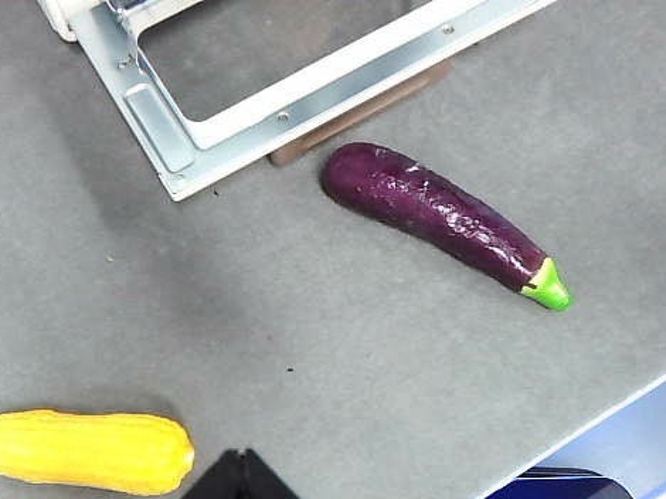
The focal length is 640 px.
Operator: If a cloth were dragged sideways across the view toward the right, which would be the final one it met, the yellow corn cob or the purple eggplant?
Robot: The purple eggplant
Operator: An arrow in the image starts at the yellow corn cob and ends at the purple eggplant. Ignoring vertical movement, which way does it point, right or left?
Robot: Right
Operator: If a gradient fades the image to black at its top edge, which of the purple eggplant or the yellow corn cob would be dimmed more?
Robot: The purple eggplant
